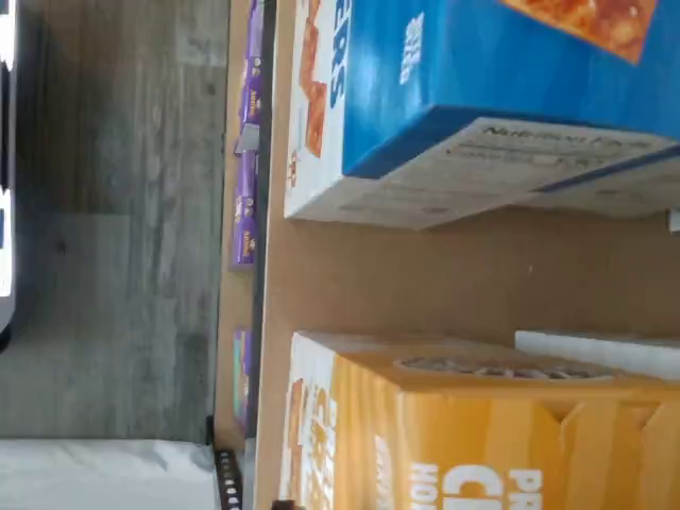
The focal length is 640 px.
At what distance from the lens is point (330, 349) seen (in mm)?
222

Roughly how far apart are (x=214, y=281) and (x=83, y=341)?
0.700 ft

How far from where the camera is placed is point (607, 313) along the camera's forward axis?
0.368 m

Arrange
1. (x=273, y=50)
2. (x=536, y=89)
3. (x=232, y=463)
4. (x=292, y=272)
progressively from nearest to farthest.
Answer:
(x=536, y=89) < (x=292, y=272) < (x=273, y=50) < (x=232, y=463)

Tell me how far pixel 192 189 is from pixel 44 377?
1.181 feet

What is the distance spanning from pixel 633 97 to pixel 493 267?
232 millimetres

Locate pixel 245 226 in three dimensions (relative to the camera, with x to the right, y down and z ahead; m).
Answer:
(-0.124, -0.048, 0.772)

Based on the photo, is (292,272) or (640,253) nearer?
(292,272)

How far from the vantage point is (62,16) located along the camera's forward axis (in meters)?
0.990

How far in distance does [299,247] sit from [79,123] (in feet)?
2.614

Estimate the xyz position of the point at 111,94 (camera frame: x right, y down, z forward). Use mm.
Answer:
(-370, -268, 1003)

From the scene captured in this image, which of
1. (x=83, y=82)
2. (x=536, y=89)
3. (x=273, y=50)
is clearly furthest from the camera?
(x=83, y=82)

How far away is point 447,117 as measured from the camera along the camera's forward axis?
0.127 metres

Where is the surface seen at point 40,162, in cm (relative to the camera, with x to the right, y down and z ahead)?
(-46.5, -15.8, 97.5)

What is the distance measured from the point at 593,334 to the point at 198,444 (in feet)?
2.575

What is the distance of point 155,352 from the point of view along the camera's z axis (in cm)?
100.4

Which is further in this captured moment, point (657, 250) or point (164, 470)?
point (164, 470)

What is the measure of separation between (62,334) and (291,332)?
767 mm

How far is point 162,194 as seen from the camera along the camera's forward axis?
1015 mm

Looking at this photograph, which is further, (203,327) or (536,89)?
(203,327)

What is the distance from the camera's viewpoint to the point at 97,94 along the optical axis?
998mm

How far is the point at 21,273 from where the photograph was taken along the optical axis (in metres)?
0.962

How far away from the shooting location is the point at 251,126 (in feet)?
2.603
